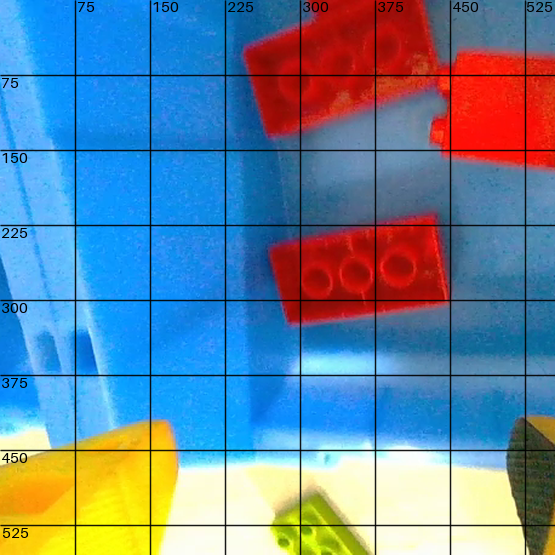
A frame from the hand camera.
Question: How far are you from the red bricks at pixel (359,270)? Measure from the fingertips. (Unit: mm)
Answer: The distance separating the red bricks at pixel (359,270) from the fingertips is 93 mm.

